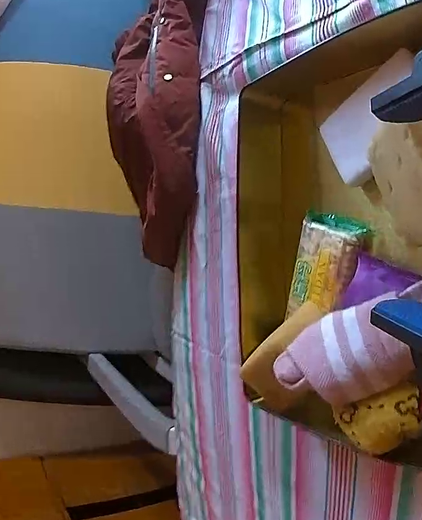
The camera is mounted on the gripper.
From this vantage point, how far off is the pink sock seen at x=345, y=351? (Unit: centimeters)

The depth is 19.3 centimeters.

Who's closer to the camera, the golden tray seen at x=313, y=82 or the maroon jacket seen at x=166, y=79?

Should be the golden tray.

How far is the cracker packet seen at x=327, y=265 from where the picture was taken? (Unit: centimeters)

26.9 centimeters, roughly.

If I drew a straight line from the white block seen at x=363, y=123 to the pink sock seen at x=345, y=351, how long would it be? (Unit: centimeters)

Around 15.8 centimeters, point to point.

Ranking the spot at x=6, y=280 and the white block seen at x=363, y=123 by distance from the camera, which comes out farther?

The farther one is the spot at x=6, y=280.

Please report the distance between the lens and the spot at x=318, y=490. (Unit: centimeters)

About 31.1 centimeters from the camera.

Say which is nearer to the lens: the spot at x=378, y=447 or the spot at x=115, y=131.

The spot at x=378, y=447 is closest.

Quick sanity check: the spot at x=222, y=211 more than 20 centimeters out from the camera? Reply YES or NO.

YES

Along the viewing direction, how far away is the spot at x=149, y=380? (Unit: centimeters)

110.6 centimeters from the camera.

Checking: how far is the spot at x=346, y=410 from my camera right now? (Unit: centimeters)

About 20.1 centimeters.

